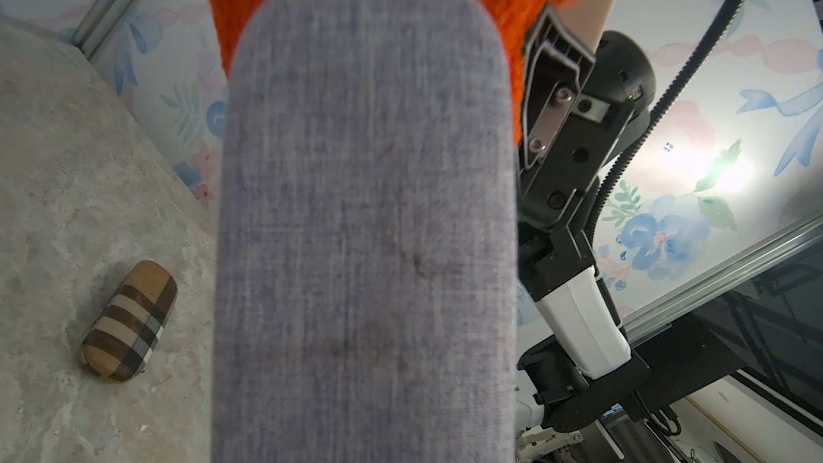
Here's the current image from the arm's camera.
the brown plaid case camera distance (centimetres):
36
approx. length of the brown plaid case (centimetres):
14
